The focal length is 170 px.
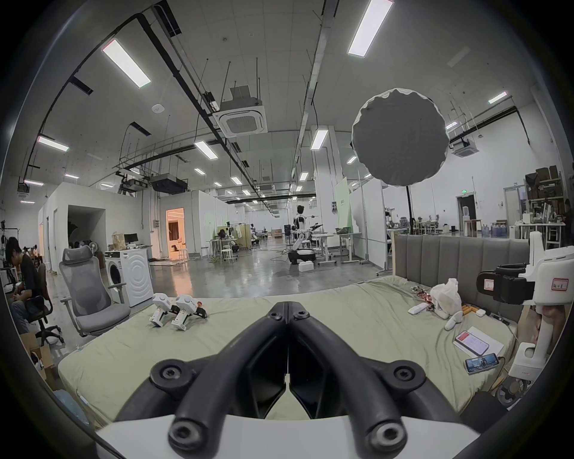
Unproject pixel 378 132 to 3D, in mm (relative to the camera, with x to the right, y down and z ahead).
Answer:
(697, -754, 1047)

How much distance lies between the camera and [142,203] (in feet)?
18.384

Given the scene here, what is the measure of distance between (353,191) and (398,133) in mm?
3312

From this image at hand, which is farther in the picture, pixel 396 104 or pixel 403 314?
pixel 396 104

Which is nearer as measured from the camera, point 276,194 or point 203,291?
point 203,291

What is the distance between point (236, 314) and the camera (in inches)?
36.10

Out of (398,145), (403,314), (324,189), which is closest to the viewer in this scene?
(403,314)

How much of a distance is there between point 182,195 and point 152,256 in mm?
2991

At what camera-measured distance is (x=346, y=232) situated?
3979 millimetres

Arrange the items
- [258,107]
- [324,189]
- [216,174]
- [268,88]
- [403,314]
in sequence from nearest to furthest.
1. [403,314]
2. [258,107]
3. [268,88]
4. [324,189]
5. [216,174]

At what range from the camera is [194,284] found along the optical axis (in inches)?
121.27

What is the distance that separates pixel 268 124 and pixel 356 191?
14.311ft

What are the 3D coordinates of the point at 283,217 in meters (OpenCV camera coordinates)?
(-0.190, -0.532, 7.571)

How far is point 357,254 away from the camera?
424.1 cm

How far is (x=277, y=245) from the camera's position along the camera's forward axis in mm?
7236

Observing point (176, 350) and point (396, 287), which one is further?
point (396, 287)

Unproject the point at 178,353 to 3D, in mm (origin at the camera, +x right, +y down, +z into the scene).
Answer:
(-464, 529, 498)

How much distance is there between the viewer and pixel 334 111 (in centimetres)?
495.4

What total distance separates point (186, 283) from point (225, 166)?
19.434ft

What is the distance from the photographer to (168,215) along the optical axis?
6510 millimetres

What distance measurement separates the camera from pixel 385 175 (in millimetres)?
1263

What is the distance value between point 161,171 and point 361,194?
7.616 m

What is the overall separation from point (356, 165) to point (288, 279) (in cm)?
626.0
